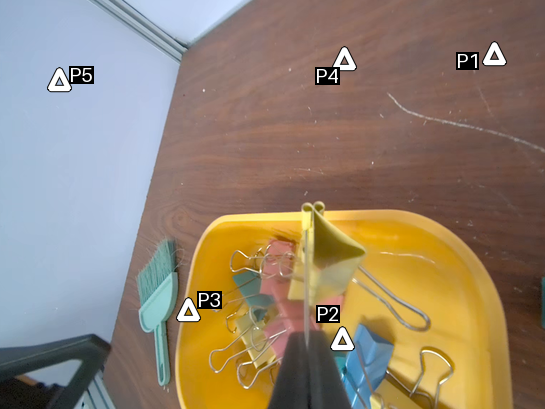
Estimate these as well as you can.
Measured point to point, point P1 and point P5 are 27.1 inches apart.
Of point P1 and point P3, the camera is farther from point P3.
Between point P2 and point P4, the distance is 10.6 inches.
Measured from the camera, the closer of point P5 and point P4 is point P4.
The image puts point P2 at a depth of 7.6 inches.
